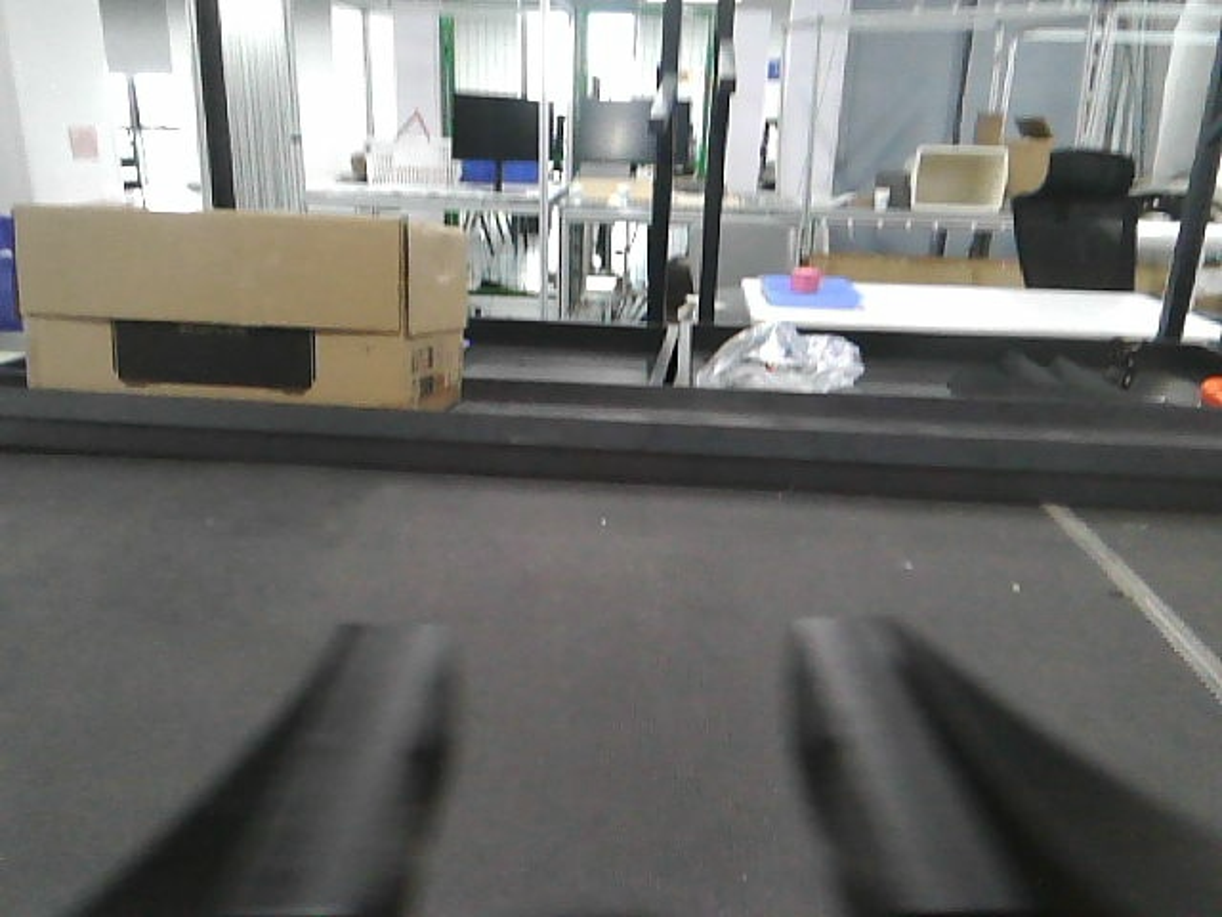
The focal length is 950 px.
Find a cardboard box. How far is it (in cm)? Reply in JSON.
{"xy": [239, 308], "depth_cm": 109.1}
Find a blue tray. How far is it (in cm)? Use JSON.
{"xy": [835, 295], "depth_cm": 240.2}
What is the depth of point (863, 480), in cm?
106.7
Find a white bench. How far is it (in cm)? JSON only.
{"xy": [993, 308], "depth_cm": 234.6}
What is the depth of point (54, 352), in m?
1.122
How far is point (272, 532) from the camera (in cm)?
94.8
